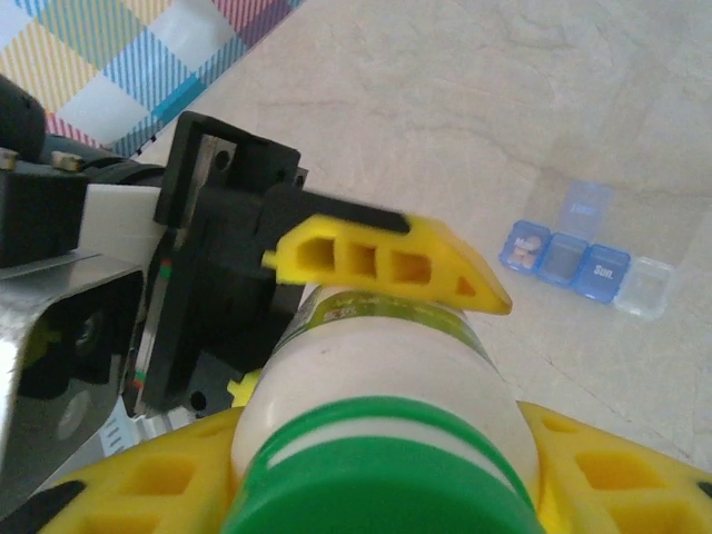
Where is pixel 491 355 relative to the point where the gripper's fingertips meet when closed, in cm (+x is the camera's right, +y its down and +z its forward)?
(11.0, 3.4, 25.4)

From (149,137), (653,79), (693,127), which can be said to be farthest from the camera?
(149,137)

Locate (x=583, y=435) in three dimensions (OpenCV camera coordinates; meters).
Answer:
(0.040, 0.028, 0.074)

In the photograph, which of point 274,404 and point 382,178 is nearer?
point 274,404

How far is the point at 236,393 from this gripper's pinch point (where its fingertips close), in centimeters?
5.5

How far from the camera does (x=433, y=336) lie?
0.225 ft

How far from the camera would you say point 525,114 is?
402mm

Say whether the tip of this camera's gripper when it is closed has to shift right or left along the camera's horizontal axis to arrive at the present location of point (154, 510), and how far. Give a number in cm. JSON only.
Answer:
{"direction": "left", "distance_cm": 2.7}

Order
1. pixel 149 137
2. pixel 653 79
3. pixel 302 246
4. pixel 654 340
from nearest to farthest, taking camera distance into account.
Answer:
pixel 302 246 → pixel 654 340 → pixel 653 79 → pixel 149 137

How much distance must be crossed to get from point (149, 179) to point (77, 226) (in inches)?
3.14

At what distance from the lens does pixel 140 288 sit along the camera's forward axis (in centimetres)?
9.6

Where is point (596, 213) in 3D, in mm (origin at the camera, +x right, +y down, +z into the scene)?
(181, -41, 320)

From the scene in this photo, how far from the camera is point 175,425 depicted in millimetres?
440

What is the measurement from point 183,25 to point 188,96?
0.105 m

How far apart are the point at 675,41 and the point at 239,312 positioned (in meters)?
0.436

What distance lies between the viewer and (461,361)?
66 mm

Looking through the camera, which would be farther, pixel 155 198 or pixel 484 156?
pixel 484 156

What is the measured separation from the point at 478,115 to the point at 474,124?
0.034ft

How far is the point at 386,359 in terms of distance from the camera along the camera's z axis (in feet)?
0.210

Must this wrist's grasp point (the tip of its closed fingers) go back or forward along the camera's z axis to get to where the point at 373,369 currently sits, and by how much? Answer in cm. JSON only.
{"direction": "back", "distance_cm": 3.0}

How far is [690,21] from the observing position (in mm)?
370

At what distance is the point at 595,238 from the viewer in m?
0.344

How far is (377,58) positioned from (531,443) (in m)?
0.505

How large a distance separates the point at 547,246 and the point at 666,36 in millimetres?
222

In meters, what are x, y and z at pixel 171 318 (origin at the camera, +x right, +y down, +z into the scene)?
(-0.053, 0.015, 0.129)

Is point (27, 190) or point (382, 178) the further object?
point (382, 178)

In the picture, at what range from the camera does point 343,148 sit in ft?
1.547
